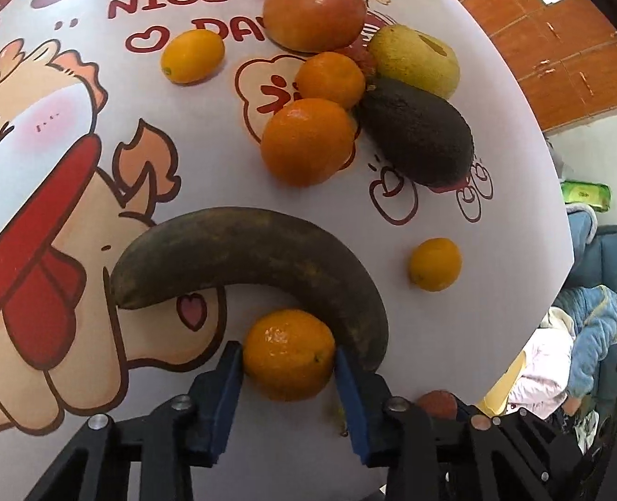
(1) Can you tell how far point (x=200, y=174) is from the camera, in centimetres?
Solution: 12.9 cm
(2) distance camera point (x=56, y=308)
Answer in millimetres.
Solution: 90 mm
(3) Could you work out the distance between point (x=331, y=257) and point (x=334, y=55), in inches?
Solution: 4.7 in
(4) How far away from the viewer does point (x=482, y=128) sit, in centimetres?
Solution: 26.5 cm
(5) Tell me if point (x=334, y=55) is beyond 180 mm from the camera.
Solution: no
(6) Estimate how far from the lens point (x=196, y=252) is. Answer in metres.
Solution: 0.099 m
